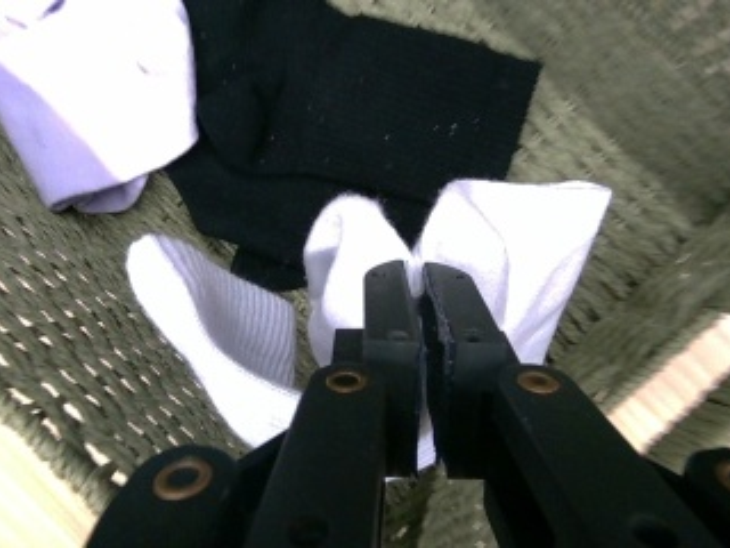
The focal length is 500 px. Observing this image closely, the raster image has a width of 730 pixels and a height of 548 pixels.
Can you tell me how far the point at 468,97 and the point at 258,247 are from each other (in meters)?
0.115

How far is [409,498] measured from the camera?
241 mm

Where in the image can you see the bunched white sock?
(521, 245)

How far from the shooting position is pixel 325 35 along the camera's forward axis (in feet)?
0.736

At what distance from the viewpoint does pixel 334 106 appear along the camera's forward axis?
0.224 metres

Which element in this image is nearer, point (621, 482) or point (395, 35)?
point (621, 482)

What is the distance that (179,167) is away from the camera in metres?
0.233

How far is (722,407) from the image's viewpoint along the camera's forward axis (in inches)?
5.34

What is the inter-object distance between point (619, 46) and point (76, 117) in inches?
9.85

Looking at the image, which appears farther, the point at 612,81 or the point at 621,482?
the point at 612,81

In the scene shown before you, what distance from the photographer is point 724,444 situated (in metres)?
0.127

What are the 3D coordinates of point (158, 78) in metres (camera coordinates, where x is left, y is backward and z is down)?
(0.091, -0.218, -0.086)

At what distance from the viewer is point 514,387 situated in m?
0.070

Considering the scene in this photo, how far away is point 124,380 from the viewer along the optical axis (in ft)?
0.583

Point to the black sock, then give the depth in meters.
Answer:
[345,113], 0.224 meters

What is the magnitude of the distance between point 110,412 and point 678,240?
9.67 inches

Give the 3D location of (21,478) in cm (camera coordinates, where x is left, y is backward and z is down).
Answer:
(18.3, -26.5, 10.9)

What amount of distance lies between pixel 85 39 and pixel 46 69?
23 mm

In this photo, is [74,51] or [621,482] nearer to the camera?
[621,482]

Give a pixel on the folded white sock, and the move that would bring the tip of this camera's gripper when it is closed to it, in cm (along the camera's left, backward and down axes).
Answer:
[94,92], offset (13.3, -11.3, -8.9)
